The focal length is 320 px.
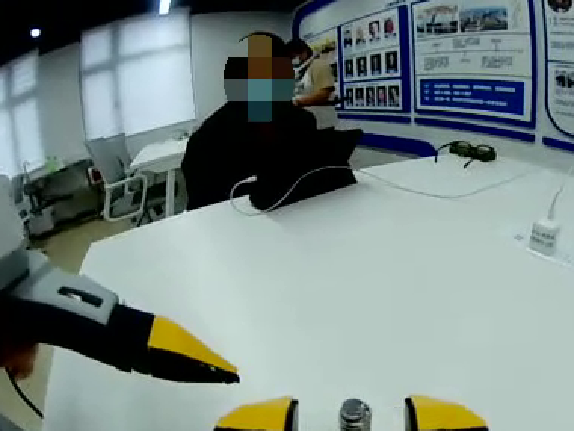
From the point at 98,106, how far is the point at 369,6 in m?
3.640

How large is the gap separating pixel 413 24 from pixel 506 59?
100.3 centimetres

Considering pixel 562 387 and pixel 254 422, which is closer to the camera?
pixel 254 422

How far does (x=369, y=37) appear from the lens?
2.902 meters

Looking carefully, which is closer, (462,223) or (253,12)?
(462,223)

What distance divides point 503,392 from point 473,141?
248.5 centimetres

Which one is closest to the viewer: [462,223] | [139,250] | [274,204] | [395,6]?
[462,223]

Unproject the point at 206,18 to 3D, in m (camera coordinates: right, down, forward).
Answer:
(-1.325, -2.871, 3.937)

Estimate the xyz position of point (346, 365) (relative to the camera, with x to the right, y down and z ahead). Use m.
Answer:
(0.042, 0.112, 0.217)

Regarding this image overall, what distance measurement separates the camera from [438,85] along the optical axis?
2.304 m

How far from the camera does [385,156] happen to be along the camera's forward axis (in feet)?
10.610

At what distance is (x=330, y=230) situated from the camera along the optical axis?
46.0 cm

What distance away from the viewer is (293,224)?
498mm

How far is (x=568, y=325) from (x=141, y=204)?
2082 millimetres

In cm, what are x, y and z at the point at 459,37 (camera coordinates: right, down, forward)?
(125.1, -146.1, 194.2)

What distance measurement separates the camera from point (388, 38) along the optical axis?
8.740 feet

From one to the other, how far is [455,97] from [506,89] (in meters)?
0.497

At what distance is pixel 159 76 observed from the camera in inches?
155.46

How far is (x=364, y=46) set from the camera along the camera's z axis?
9.868ft

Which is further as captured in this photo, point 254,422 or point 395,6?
point 395,6

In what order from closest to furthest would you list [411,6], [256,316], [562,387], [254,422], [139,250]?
[254,422] < [562,387] < [256,316] < [139,250] < [411,6]

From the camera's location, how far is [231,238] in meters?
0.485

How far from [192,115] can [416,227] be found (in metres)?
4.424
